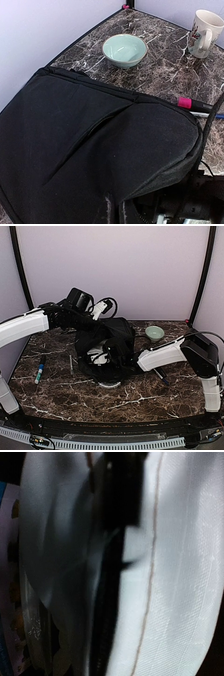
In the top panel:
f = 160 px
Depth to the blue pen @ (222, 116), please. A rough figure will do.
35 centimetres
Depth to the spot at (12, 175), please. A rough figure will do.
24 centimetres
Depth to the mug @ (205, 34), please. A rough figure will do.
34 centimetres
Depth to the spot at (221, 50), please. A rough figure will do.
47 centimetres
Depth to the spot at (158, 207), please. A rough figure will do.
14 centimetres
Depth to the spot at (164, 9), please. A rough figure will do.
58 centimetres
